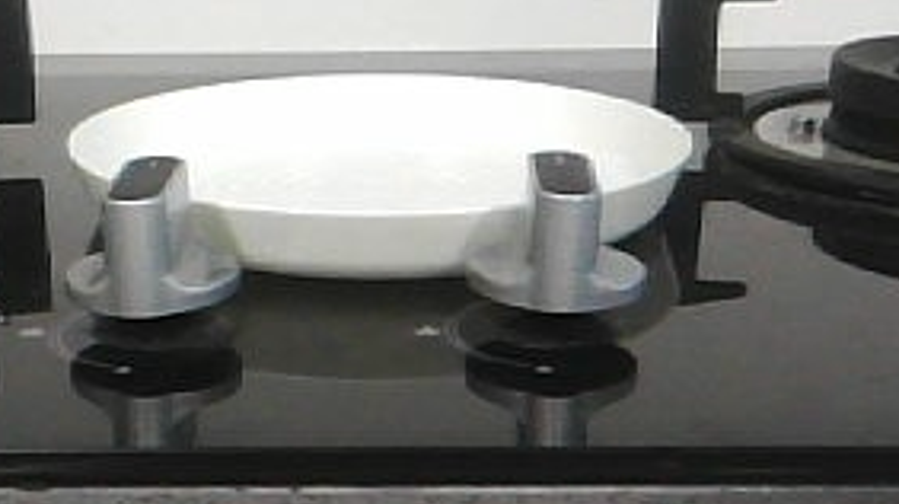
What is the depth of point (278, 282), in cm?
40.6
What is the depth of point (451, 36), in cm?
78.1
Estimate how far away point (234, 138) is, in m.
0.537
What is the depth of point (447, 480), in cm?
31.0
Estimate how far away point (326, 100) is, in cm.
55.0
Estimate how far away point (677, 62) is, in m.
0.530
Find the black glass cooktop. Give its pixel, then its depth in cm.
(27, 330), 84.2 cm
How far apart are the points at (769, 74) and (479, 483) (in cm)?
55.2
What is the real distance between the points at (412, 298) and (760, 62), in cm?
45.9
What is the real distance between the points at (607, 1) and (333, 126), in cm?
28.4
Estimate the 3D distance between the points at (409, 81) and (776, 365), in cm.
36.7
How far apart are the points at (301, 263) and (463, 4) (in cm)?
42.4
